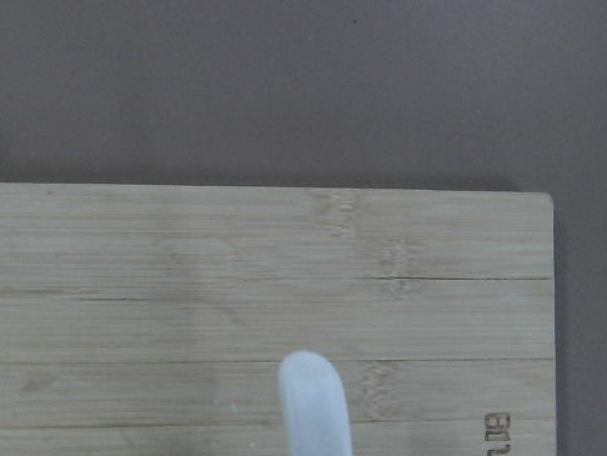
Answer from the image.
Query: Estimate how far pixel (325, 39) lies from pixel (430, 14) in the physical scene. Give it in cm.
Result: 4.6
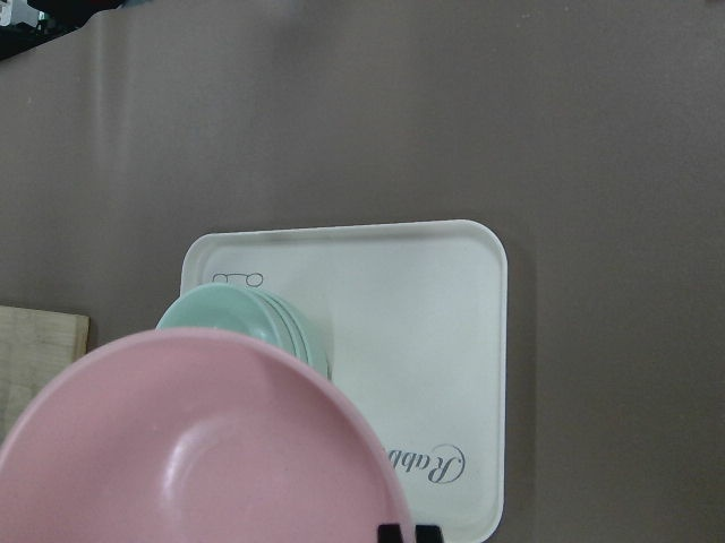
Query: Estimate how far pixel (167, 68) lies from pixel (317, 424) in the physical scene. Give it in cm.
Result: 50.3
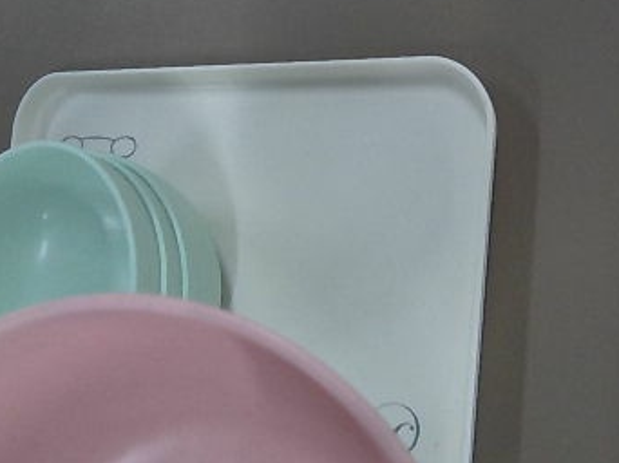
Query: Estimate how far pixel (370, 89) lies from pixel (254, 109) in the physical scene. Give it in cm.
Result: 6.9
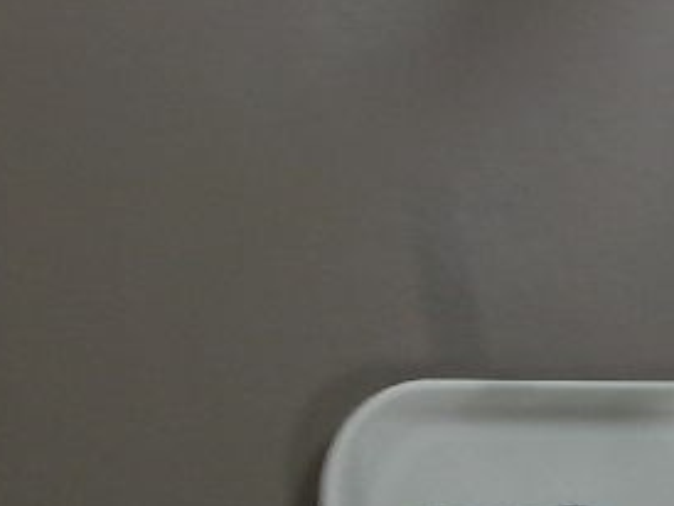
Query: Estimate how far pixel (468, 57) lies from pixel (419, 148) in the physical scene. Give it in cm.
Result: 4.3
